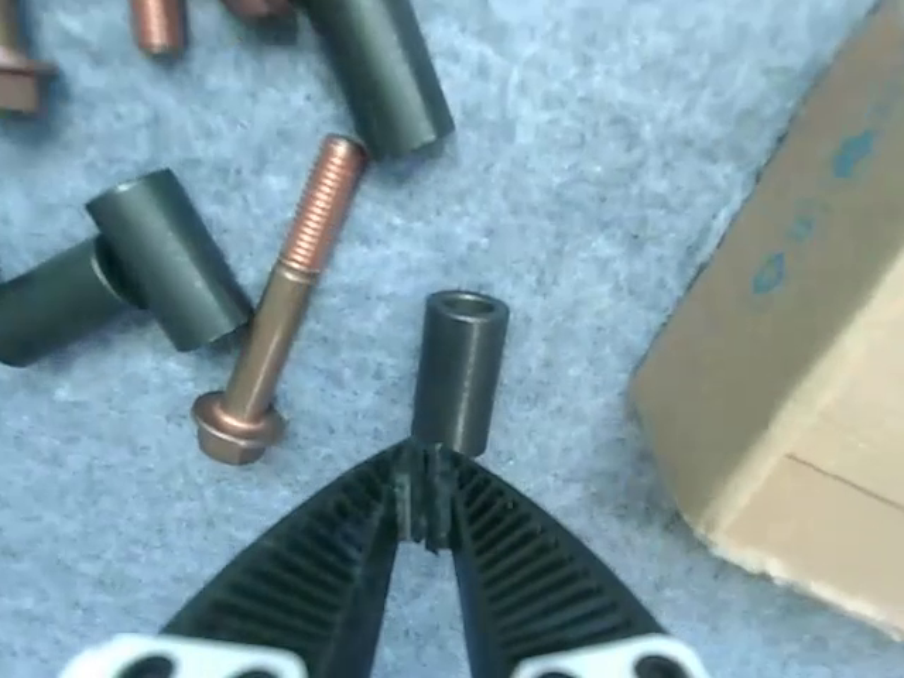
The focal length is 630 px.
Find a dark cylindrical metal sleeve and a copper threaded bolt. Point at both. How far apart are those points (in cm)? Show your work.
Dark cylindrical metal sleeve: at (466, 324), depth ≈ 12.9 cm
Copper threaded bolt: at (151, 28), depth ≈ 11.8 cm
Offset in the image plane ≈ 8.0 cm
Depth offset = 12.9 − 11.8 = 1.1 cm
Total distance = √(offset in the image plane² + depth offset²) = √(8.0² + 1.1²) = 8.1 cm
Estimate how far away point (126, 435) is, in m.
0.159
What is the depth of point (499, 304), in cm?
13.7
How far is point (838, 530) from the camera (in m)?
0.131
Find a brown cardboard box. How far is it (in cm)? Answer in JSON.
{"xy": [767, 389], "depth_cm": 9.8}
